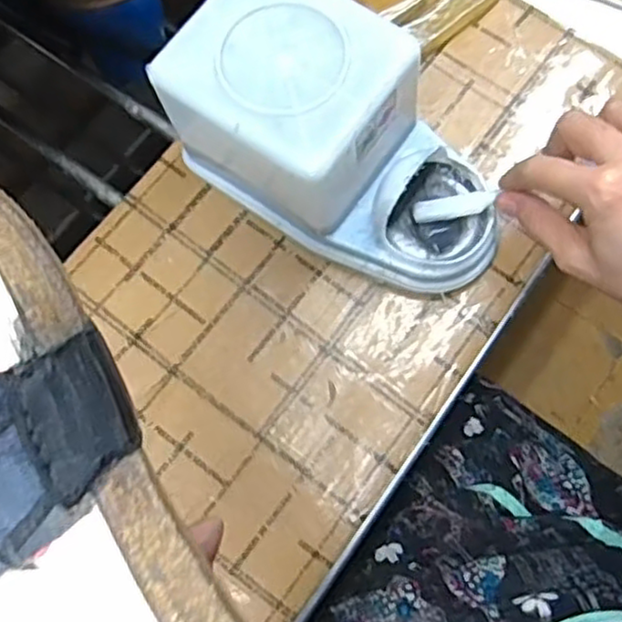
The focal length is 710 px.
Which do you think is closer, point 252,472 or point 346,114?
point 346,114

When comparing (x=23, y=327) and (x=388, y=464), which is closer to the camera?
(x=23, y=327)

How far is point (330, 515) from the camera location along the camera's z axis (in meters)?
0.393

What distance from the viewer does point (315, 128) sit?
13.34 inches

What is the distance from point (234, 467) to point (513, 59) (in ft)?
1.019

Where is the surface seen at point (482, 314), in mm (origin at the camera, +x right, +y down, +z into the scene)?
(101, 2, 413)

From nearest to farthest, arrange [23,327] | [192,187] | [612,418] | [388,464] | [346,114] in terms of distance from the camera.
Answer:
1. [23,327]
2. [346,114]
3. [388,464]
4. [192,187]
5. [612,418]

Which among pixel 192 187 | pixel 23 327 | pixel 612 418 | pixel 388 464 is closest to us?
pixel 23 327

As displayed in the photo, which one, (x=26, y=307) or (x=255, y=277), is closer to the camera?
(x=26, y=307)

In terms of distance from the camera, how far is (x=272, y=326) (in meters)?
0.421

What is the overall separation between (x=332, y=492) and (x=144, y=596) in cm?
26.0

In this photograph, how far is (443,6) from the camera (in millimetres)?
449

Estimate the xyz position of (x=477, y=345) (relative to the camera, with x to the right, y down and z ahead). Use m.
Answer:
(0.098, 0.020, 0.411)

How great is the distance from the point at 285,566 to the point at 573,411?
2.918 ft

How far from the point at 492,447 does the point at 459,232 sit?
6.25 inches

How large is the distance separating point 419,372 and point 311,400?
0.064 metres

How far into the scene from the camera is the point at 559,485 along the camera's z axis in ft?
1.510

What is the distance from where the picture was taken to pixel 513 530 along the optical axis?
443mm

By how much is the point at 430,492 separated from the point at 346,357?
0.128 meters

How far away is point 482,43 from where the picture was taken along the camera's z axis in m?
0.458

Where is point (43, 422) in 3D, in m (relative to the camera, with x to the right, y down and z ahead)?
(-0.054, 0.023, 0.150)

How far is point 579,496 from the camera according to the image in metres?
0.457

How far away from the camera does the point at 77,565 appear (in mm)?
142
